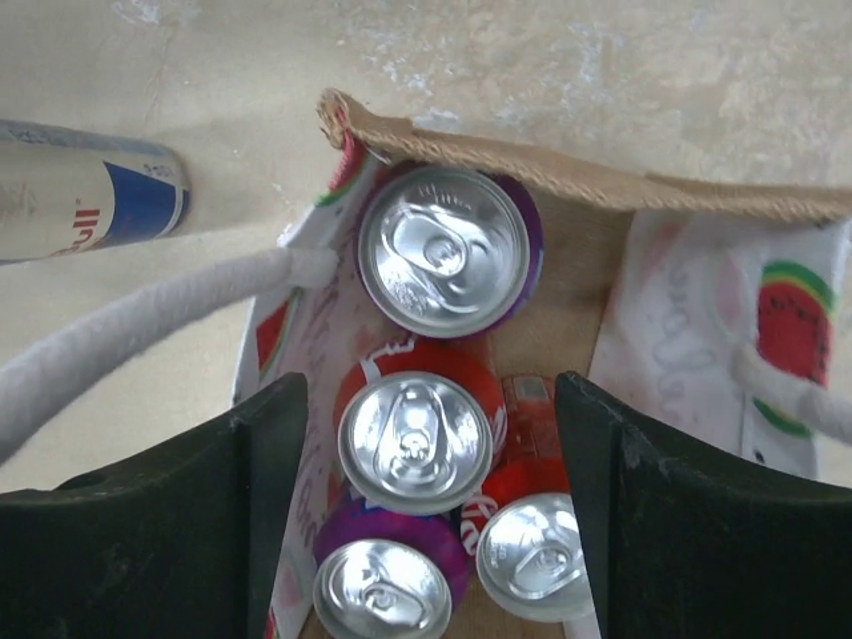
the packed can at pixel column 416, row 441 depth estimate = 181 millimeters
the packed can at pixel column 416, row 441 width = 54 millimeters
